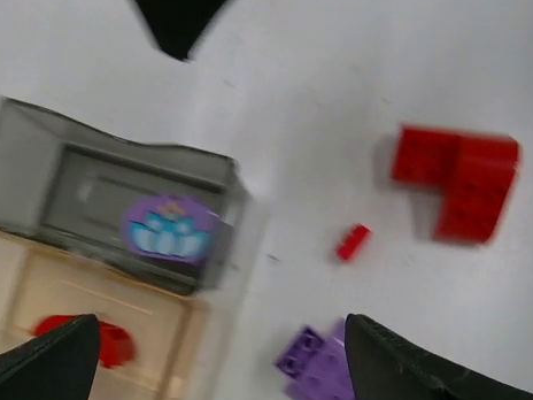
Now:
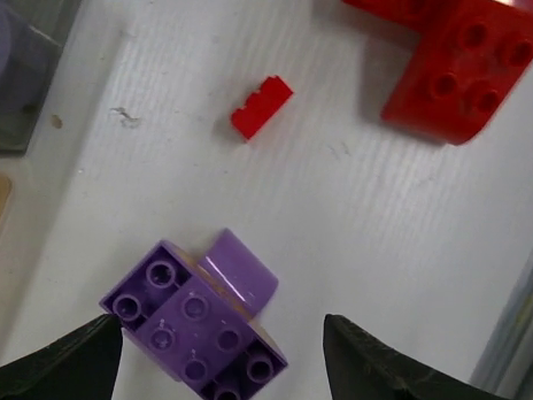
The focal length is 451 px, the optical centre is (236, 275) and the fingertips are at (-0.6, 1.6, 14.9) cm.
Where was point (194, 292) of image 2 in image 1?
[328, 351]
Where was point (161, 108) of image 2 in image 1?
[293, 251]
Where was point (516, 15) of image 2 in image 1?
[490, 170]
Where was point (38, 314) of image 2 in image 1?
[227, 385]
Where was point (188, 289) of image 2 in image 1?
[324, 350]
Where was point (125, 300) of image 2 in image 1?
[289, 360]
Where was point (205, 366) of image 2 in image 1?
[340, 398]
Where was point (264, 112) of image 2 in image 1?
[355, 244]
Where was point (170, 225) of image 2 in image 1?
[304, 318]
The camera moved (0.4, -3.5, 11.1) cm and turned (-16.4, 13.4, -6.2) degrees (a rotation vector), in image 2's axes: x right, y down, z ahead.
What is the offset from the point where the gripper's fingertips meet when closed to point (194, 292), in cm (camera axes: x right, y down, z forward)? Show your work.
Match in image 1: (328, 351)
Lens distortion: small
Without the rotation = (328, 351) rotated by (16.4, -13.4, 6.2) degrees = (219, 224)
Shift in y = 224 - 292 = -68 px
Pixels from centre = 224 - 275 = -51 px
Depth = (focal length * move down - pixels from centre * move ahead) / shift = (451 * (-3.5) - (-51) * 11.1) / (-68) = (-1578.5 - (-566.1)) / (-68) = -1012.4 / (-68) = 14.9 cm
Right of the camera = (x - centre x) * depth / focal length = (194 - 236) * 14.9 / 451 = -1.4 cm
Down from the camera = (y - centre y) * depth / focal length = (292 - 275) * 14.9 / 451 = 0.6 cm
From the fingertips = (right, down, depth) - fingertips = (-1.4, 0.6, 14.9) - (-0.6, 1.6, 14.9) = (-0.8, -1.0, 0.0) cm
Between the fingers? maybe
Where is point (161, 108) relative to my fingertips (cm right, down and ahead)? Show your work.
Match in image 1: (293, 251)
Lens distortion: small
Without the rotation = (293, 251) rotated by (16.4, -13.4, 6.2) degrees = (196, 117)
Shift in x = 196 - 161 = 35 px
Pixels from centre = 196 - 236 = -40 px
Depth = (focal length * move right - pixels from centre * move ahead) / shift = (451 * 0.4 - (-40) * 11.1) / 35 = (180.4 - (-444)) / 35 = 624.4 / 35 = 17.8 cm
Right of the camera = (x - centre x) * depth / focal length = (161 - 236) * 17.8 / 451 = -3.0 cm
Down from the camera = (y - centre y) * depth / focal length = (108 - 275) * 17.8 / 451 = -6.6 cm
From the fingertips = (right, down, depth) - fingertips = (-3.0, -6.6, 17.8) - (-0.6, 1.6, 14.9) = (-2.4, -8.2, 2.9) cm
Between the fingers? no
